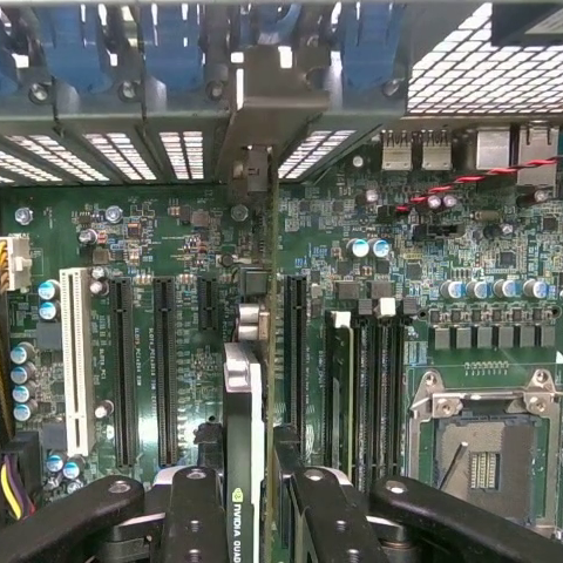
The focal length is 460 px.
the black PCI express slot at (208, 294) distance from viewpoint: 8.5 inches.
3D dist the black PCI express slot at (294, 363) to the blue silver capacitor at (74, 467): 4.6 inches.
